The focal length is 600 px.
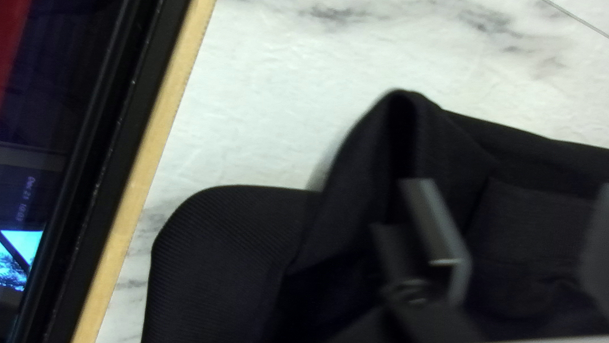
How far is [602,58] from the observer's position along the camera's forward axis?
0.26m

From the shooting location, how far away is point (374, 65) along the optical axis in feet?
0.73

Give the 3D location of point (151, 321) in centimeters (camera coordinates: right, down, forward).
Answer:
(-5.2, 5.1, 19.8)

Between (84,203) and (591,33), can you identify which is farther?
(591,33)

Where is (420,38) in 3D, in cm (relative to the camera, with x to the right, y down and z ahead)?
(4.2, -4.9, 22.6)

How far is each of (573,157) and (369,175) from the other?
0.340 ft

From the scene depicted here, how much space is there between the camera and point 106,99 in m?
0.19

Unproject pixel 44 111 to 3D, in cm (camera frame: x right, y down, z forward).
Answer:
(-8.4, -1.9, 18.9)

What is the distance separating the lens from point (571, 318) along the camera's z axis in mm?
271

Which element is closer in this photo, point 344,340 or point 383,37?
point 344,340

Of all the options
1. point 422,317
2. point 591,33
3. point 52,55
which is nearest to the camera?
point 422,317

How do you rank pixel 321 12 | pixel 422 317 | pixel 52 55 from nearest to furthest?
pixel 422 317
pixel 52 55
pixel 321 12

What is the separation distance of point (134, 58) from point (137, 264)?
0.07 m

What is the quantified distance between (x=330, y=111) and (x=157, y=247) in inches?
3.12

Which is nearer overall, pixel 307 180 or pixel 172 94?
pixel 172 94

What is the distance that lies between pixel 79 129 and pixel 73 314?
7.2 centimetres

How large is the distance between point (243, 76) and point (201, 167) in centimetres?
3.5

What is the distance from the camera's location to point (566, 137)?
0.883 feet

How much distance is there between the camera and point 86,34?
0.19 m

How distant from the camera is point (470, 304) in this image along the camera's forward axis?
25.6cm

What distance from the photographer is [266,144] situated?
216 millimetres

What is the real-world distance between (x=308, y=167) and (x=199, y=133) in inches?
1.76

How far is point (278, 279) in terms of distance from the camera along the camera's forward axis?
198 millimetres
